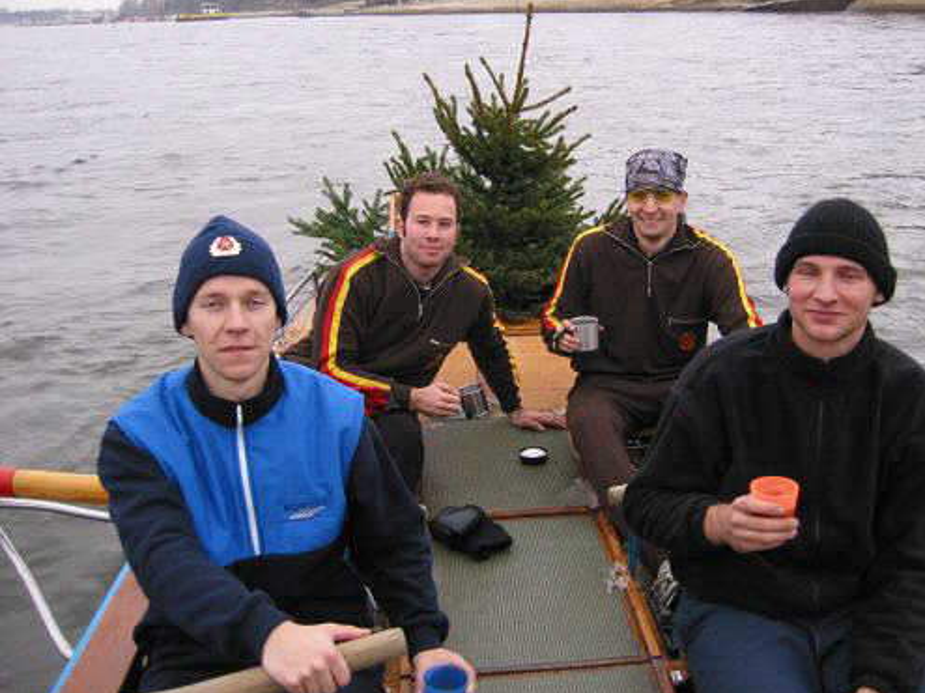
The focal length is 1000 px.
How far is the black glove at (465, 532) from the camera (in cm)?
422.3
